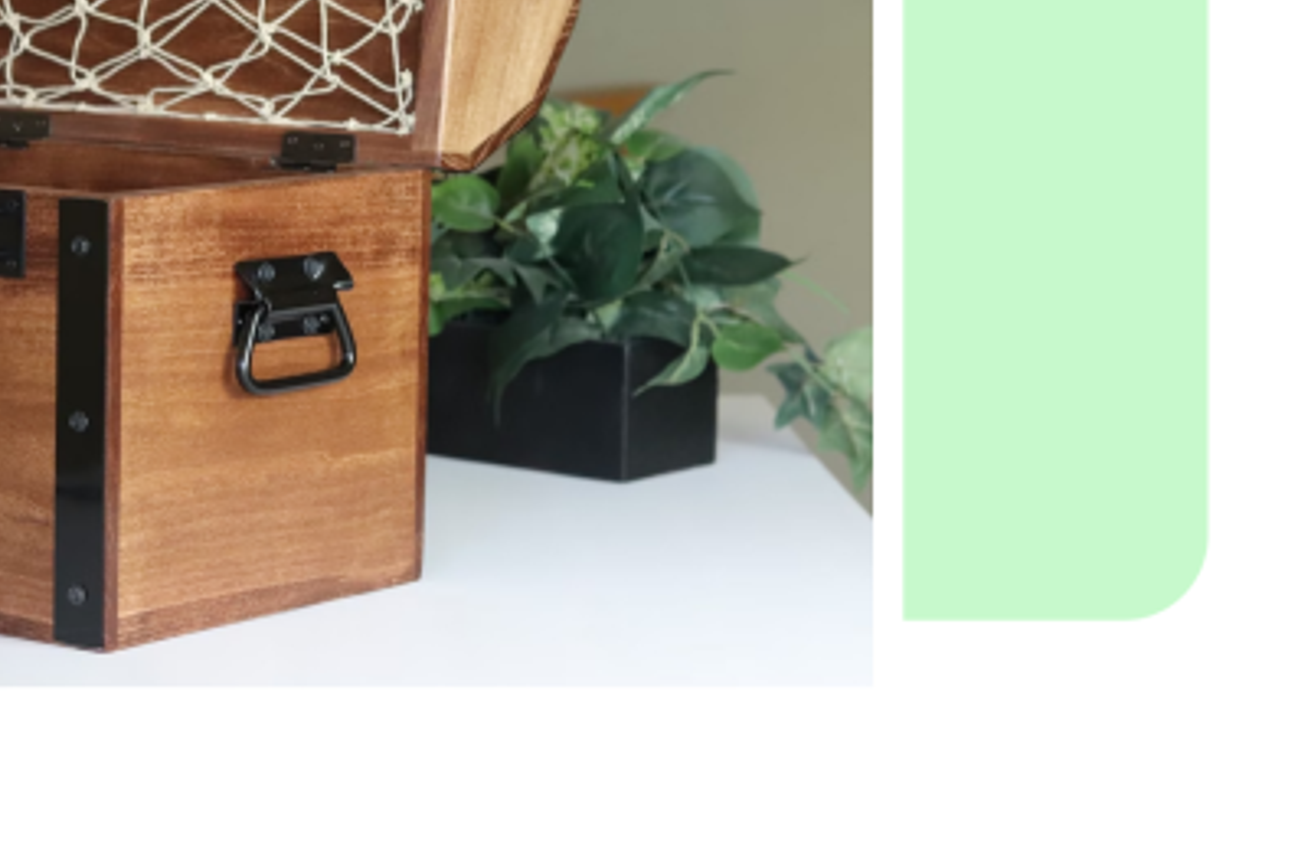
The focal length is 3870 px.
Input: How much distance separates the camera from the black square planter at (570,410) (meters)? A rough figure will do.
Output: I'd estimate 2.5 metres.
